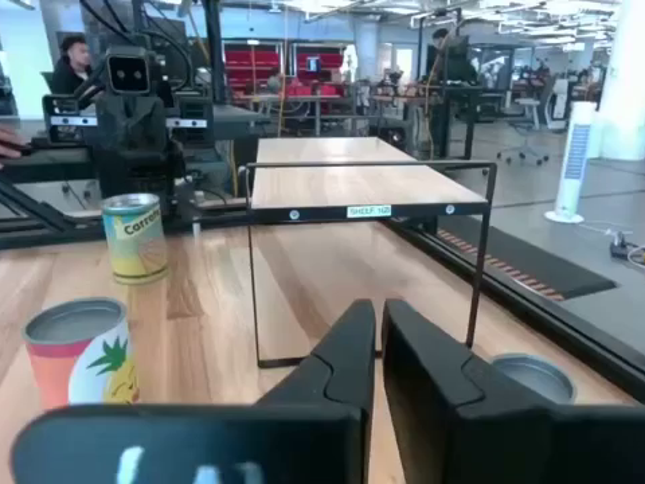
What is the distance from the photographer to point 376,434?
31.4 cm

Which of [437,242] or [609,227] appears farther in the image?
[609,227]

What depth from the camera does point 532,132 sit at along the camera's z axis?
4.514 metres

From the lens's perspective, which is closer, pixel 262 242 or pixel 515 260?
pixel 262 242

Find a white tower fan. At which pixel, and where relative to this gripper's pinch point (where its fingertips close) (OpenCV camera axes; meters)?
[570,162], offset (1.715, -0.577, 2.878)

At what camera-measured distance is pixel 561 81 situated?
4379mm

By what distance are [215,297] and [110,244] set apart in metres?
0.146

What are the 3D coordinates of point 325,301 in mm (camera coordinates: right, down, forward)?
(4, 69, 507)

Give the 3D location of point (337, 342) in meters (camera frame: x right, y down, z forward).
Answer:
(0.003, 0.018, 0.078)

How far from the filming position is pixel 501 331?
0.440 meters

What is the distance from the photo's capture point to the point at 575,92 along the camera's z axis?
14.413 ft

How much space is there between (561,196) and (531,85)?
6.041ft

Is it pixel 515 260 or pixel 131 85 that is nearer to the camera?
pixel 131 85

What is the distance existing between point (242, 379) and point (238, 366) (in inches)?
0.81

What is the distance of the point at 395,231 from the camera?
72.7 cm

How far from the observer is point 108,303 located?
322 millimetres

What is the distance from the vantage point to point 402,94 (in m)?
3.942

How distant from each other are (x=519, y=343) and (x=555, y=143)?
476.2cm
